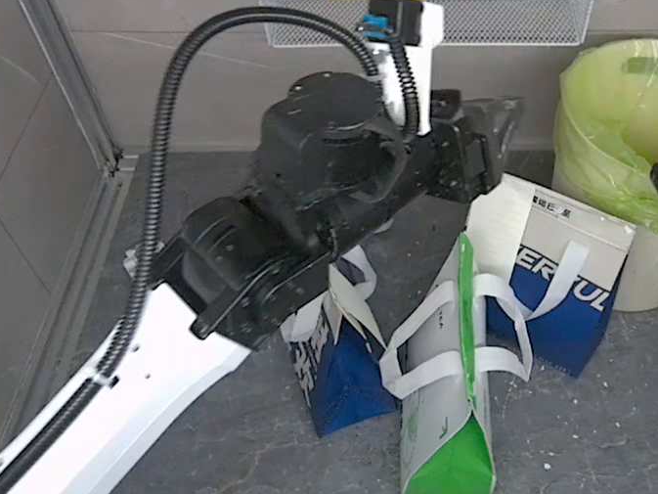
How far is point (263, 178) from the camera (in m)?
0.43
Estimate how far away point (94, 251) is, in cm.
112.7
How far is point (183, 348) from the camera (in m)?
0.40
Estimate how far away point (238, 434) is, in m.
0.91
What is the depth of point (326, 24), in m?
0.46
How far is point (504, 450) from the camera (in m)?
0.90
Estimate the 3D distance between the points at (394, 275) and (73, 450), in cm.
69.3
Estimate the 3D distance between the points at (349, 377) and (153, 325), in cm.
48.3
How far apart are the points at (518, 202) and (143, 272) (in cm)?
51.3
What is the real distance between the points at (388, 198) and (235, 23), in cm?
14.7
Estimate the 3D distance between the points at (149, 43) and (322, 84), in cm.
79.2
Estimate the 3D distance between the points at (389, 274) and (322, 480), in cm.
31.6
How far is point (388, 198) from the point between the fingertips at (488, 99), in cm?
15.5
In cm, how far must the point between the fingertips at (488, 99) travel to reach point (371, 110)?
20.0
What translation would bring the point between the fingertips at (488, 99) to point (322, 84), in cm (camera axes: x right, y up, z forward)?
-11.6, -1.7, -16.2
